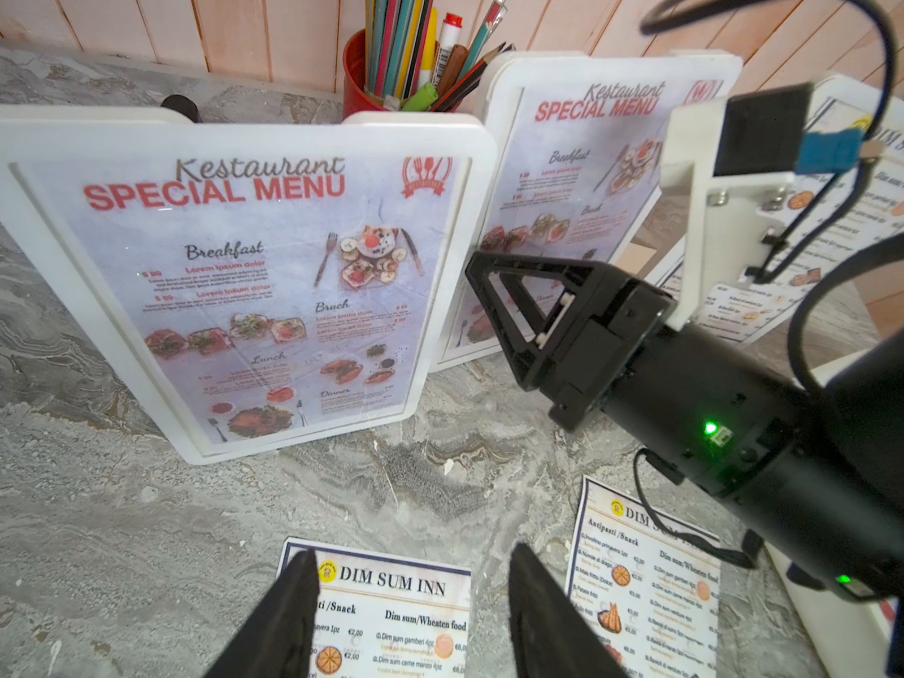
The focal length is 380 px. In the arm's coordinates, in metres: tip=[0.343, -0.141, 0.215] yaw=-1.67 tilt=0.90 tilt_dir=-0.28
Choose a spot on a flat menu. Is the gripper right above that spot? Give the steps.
Flat menu: pixel (395, 586)
Going straight down, the gripper lands at: (349, 535)
Error right in the image ~ 0.034 m
Error up in the image ~ -0.031 m
Image right, in the arm's axes = (cos(yaw), sin(yaw)) = (cos(-1.67), sin(-1.67)) = (-0.099, -0.995)
Image up, in the arm's axes = (-sin(yaw), cos(yaw)) = (0.995, -0.099)
Move = error right * image right + error up * image up = 0.034 * (-0.099, -0.995) + (-0.031) * (0.995, -0.099) = (-0.034, -0.031) m
Goal = tip + move = (0.343, -0.141) + (-0.034, -0.031) = (0.309, -0.172) m
Length of the move = sqrt((-0.034)**2 + (-0.031)**2) = 0.046 m
Lined up (within 0.02 m)? 0.046 >= 0.02, so no
